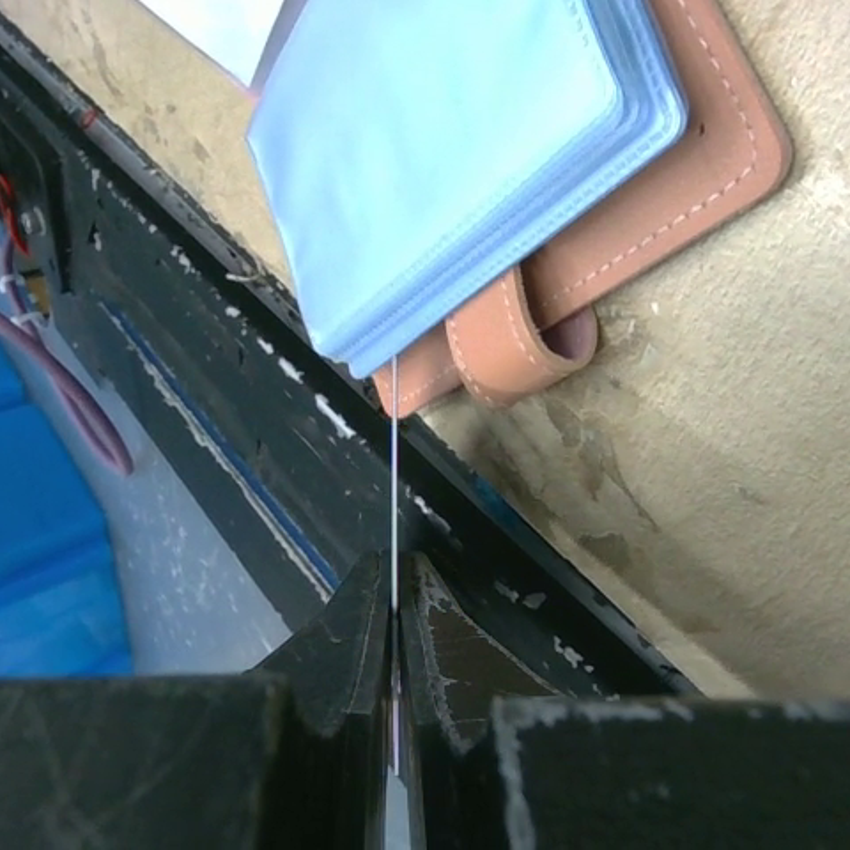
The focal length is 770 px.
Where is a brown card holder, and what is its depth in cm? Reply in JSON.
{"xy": [516, 340], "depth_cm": 12.4}
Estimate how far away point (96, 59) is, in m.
0.269
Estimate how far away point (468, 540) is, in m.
0.184
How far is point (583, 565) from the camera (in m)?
0.156
